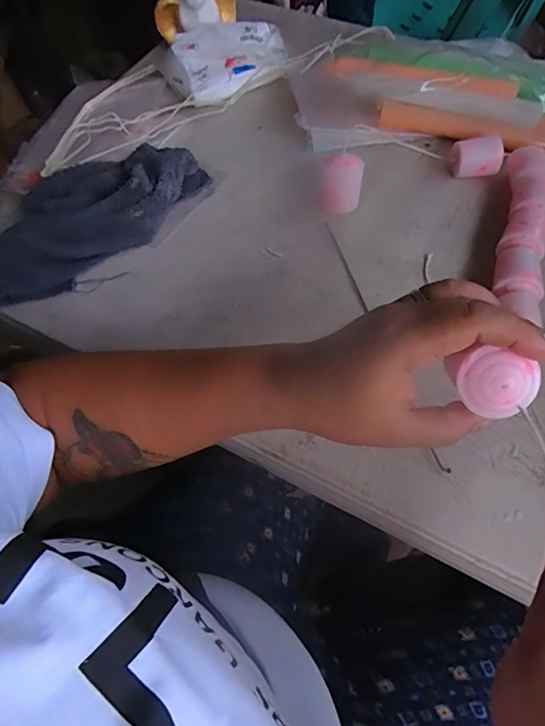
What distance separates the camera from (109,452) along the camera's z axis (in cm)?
29.4

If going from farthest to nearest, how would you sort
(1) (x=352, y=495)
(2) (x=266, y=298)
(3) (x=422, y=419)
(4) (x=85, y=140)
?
(4) (x=85, y=140) → (2) (x=266, y=298) → (1) (x=352, y=495) → (3) (x=422, y=419)

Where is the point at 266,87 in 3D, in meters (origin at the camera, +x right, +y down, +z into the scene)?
(-0.007, -0.335, 0.560)

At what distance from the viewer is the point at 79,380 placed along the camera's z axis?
299 millimetres

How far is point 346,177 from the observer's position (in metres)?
0.430

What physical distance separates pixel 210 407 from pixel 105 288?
21.9 cm

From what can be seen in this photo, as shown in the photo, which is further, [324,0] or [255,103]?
[324,0]

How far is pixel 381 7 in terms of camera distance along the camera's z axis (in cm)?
117.2

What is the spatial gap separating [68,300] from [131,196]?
112mm

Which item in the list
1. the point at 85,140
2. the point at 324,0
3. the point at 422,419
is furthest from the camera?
the point at 324,0

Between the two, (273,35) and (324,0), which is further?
(324,0)

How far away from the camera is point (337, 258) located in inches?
17.13

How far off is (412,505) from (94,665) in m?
0.225

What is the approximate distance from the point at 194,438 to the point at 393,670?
0.928ft

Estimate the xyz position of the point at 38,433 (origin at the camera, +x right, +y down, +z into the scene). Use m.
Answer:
(-0.143, 0.043, 0.283)

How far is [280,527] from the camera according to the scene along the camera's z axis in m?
0.488

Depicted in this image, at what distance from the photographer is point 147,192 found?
433 millimetres

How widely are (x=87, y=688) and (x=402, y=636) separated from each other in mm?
338

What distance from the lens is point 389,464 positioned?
33.6 cm

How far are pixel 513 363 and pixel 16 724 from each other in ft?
0.792

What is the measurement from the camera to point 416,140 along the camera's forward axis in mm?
504

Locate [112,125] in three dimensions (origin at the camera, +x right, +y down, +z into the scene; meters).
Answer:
(-0.173, -0.256, 0.498)

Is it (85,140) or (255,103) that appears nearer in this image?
(85,140)
